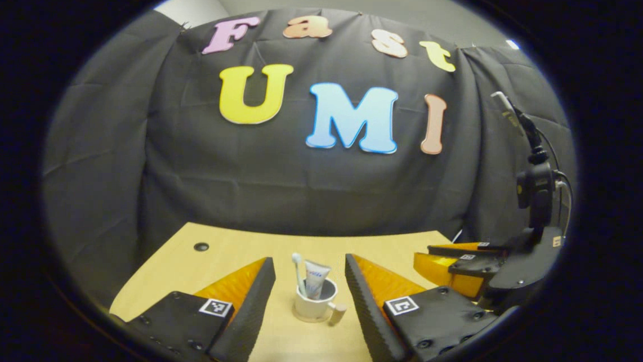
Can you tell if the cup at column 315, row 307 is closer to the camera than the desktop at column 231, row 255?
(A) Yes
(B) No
A
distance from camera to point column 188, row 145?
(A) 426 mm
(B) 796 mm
B
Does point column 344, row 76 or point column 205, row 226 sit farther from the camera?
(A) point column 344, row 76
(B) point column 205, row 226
A
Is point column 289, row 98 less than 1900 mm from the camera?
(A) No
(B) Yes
B
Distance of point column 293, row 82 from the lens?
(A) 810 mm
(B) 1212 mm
A
